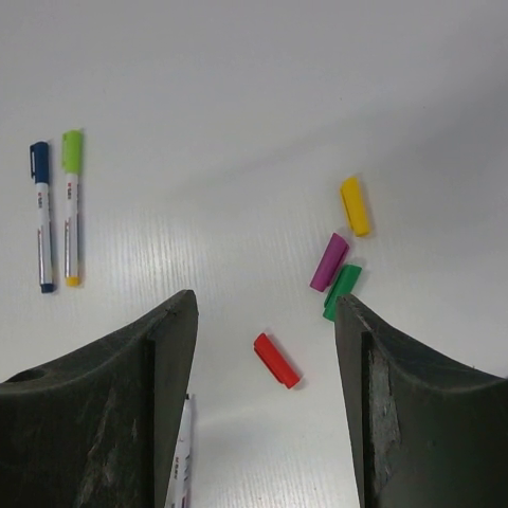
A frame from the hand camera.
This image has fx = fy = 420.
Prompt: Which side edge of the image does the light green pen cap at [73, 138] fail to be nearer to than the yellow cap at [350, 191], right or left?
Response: right

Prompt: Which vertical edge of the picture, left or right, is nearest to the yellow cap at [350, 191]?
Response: right

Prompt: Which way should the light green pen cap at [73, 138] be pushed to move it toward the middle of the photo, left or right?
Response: right

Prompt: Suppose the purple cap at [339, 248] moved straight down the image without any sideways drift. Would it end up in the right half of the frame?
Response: yes

